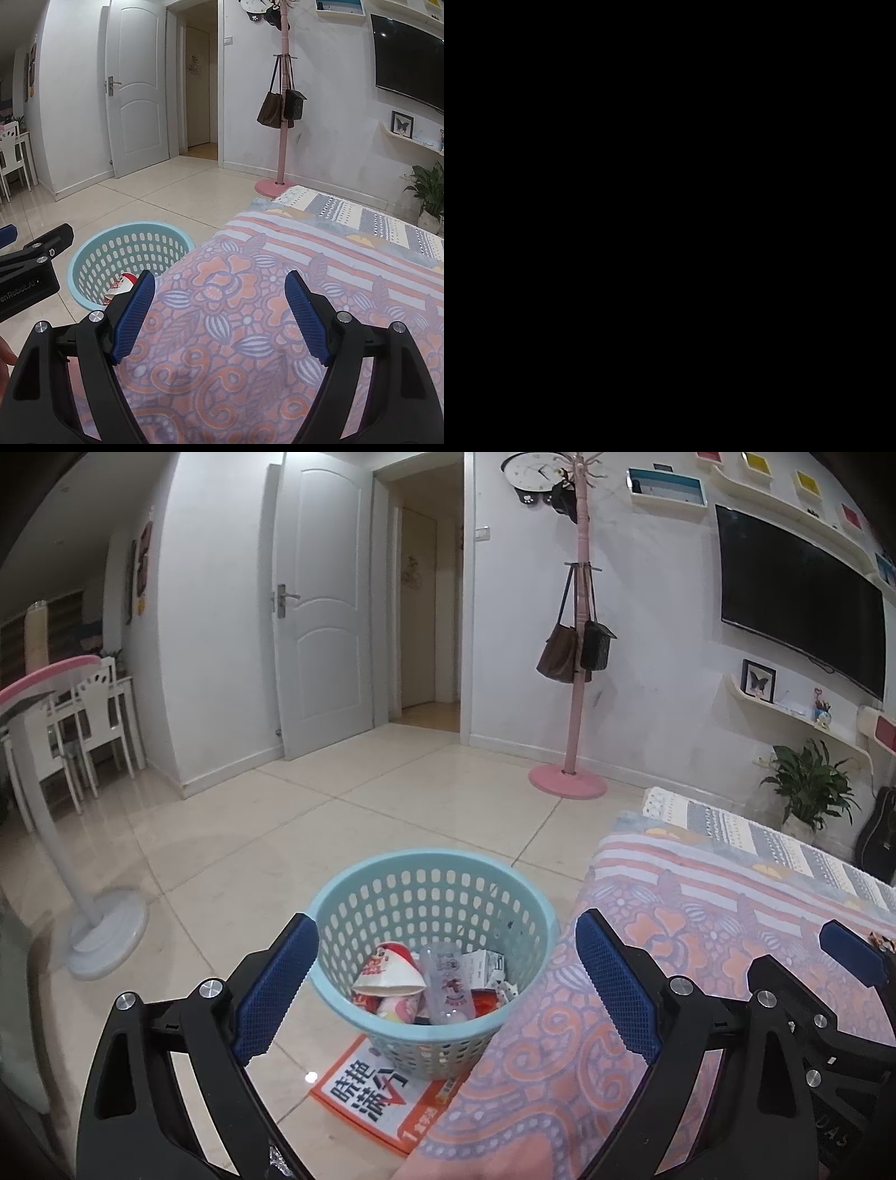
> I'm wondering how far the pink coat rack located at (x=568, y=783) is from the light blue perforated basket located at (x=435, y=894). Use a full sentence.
The distance of the light blue perforated basket located at (x=435, y=894) from the pink coat rack located at (x=568, y=783) is about 1.19 metres.
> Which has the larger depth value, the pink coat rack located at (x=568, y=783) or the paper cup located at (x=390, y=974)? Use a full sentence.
Measured from the camera, the farther of the pink coat rack located at (x=568, y=783) and the paper cup located at (x=390, y=974) is the pink coat rack.
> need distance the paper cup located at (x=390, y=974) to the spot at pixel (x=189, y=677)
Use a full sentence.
The direct distance between the paper cup located at (x=390, y=974) and the spot at pixel (x=189, y=677) works out to 1.72 metres.
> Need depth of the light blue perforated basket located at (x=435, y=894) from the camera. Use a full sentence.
Relative to the camera, the light blue perforated basket located at (x=435, y=894) sits at a depth of 0.48 metres.
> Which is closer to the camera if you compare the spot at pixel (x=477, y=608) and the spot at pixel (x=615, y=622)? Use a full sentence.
Between the spot at pixel (x=477, y=608) and the spot at pixel (x=615, y=622), the one closer to the camera is the spot at pixel (x=615, y=622).
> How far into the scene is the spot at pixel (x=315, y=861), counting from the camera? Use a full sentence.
Along the camera's viewing axis, the spot at pixel (x=315, y=861) is 1.01 metres out.
